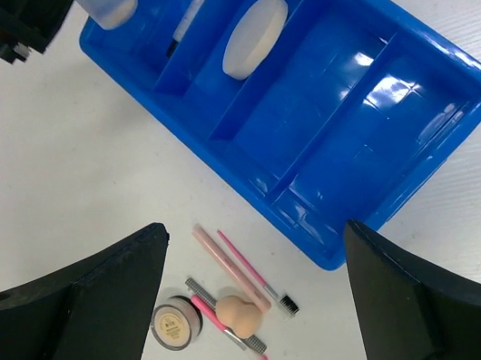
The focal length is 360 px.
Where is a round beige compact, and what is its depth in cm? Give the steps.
Position in the image: (177, 321)
Endpoints: (159, 305), (192, 341)
Apparent size = √((192 − 159)² + (341 − 305)²) = 49 px
Physical size ≈ 6.0 cm
Distance from the camera = focal length × physical size ÷ apparent size = 360 × 6.0 ÷ 49 = 44.1 cm
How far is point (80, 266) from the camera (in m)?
0.096
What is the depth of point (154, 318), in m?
0.454
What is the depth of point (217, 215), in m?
0.433
